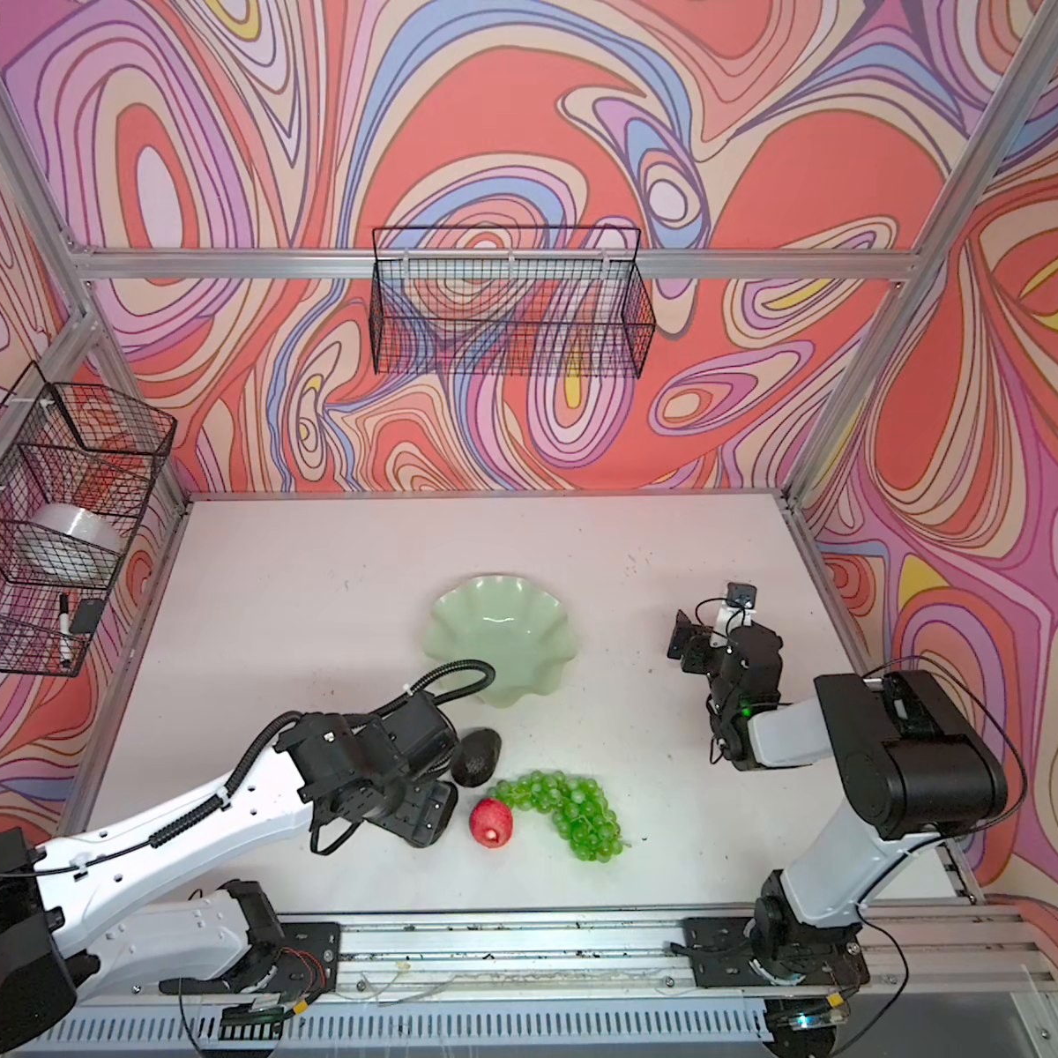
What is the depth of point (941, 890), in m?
0.815
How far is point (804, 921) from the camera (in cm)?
63.7
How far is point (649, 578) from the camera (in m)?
1.132
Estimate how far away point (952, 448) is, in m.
0.885
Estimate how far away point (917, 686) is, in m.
0.547
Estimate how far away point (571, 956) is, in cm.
76.7
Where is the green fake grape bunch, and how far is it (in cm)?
(580, 812), 82.0 cm
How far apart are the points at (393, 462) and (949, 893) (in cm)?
104.0
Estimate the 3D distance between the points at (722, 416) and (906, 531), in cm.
34.9
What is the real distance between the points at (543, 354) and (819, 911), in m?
0.834
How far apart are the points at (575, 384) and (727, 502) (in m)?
0.414
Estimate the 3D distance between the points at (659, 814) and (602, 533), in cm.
50.6
